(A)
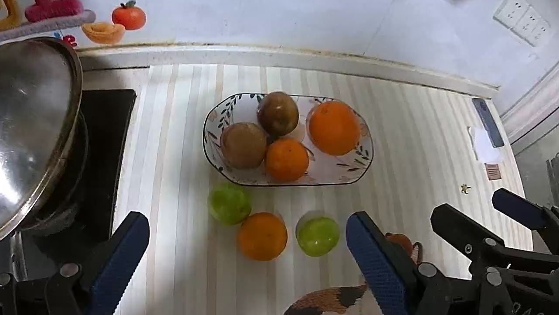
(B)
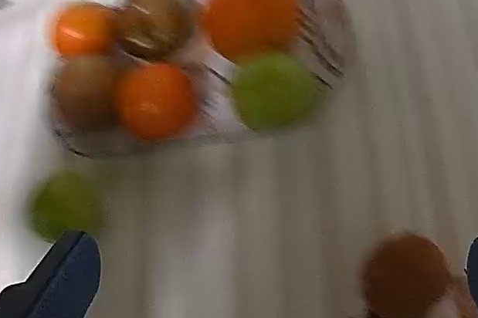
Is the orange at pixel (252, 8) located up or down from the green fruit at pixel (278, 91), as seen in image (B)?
up
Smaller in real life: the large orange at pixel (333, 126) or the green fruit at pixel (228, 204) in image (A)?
the green fruit
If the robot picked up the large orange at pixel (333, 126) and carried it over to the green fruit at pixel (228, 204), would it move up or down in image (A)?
down
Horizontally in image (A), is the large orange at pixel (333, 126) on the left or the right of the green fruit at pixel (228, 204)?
right
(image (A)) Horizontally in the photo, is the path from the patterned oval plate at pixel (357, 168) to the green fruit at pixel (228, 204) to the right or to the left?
left
